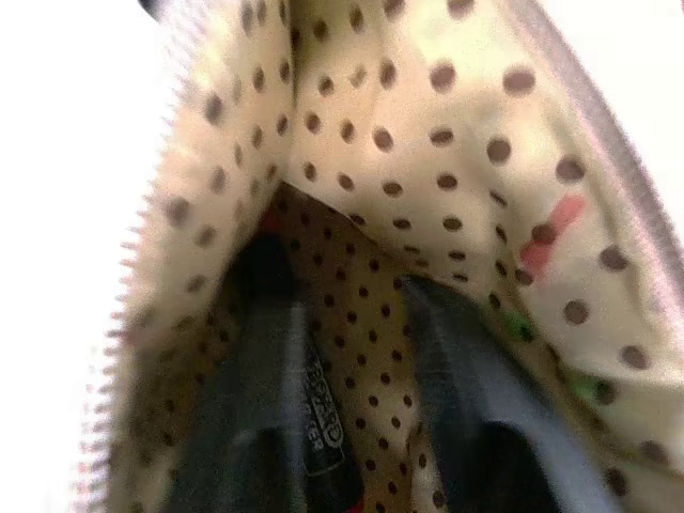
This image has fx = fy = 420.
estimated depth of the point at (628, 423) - 6 centimetres
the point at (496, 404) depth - 6 centimetres
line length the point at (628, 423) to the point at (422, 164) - 5 centimetres
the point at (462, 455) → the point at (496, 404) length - 1 centimetre
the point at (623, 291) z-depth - 6 centimetres
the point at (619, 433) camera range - 6 centimetres
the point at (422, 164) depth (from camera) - 7 centimetres
